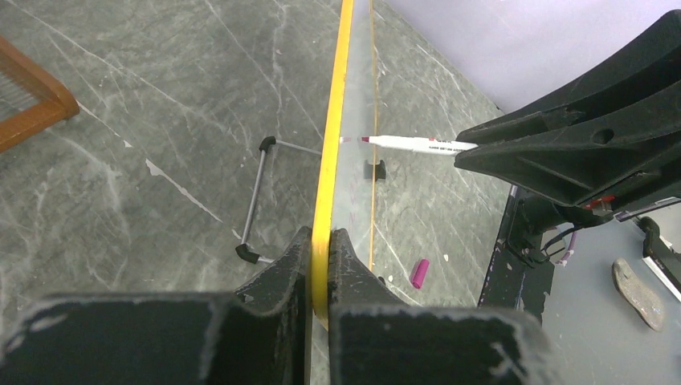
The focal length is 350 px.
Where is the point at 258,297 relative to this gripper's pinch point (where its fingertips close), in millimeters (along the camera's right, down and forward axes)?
(-12, 5, -72)

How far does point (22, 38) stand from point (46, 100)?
0.301ft

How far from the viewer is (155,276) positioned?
1.029ft

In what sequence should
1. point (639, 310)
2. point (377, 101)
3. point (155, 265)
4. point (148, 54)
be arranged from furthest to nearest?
point (639, 310) > point (377, 101) > point (148, 54) > point (155, 265)

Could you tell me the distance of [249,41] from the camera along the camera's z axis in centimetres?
49.0

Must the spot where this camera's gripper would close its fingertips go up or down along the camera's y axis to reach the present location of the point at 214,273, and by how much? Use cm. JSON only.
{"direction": "down", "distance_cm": 6.0}

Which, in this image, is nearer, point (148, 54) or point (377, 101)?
point (148, 54)

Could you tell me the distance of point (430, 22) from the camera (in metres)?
0.762

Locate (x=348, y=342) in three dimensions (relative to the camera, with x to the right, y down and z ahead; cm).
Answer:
(0.1, 1.4, 3.2)

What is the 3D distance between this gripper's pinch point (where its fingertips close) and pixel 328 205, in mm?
22

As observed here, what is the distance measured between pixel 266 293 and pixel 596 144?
18.2 cm

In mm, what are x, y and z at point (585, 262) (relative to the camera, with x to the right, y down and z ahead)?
(469, 129, 653)

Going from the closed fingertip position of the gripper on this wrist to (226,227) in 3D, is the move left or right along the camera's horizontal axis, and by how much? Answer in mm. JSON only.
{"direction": "left", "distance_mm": 112}

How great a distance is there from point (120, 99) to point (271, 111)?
17.1 cm

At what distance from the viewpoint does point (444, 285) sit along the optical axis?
46.9 centimetres

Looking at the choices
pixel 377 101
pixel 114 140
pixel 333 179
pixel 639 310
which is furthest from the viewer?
pixel 639 310

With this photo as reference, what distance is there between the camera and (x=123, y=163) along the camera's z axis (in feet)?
1.117

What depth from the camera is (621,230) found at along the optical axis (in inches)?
30.51

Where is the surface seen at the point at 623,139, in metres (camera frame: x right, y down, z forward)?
(0.137, -0.027, 0.165)

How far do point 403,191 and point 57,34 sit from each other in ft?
1.482

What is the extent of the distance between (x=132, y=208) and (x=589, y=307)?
71.4cm

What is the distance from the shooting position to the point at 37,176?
0.303m

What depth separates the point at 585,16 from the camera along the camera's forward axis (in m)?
0.630

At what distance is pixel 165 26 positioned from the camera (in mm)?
433

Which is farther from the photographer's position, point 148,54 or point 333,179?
point 148,54

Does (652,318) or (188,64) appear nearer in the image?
(188,64)

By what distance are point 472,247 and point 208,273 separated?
0.383 metres
